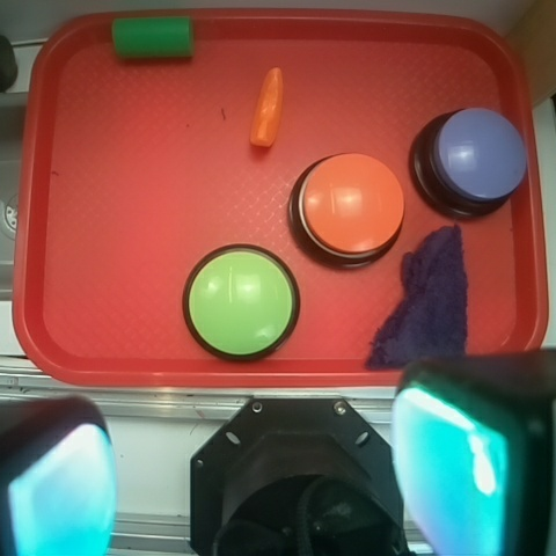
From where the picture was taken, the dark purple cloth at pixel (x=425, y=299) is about 274 millimetres away.
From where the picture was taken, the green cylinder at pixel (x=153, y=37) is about 287 millimetres away.
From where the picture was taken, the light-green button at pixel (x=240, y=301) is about 257 millimetres away.
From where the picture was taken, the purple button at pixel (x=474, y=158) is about 270 millimetres away.
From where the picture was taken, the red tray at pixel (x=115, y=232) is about 294 millimetres away.
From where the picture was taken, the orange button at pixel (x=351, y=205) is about 264 millimetres away.
